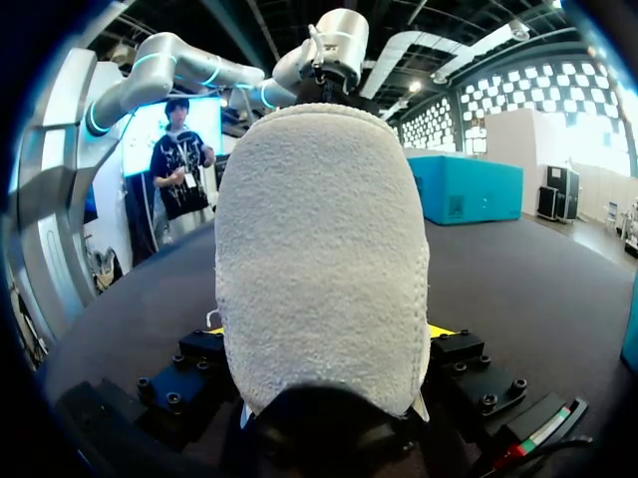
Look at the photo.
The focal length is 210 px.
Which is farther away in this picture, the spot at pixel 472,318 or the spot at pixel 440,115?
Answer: The spot at pixel 440,115
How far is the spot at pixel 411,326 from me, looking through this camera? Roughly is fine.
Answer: 5 cm
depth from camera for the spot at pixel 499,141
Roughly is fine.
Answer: 339 cm
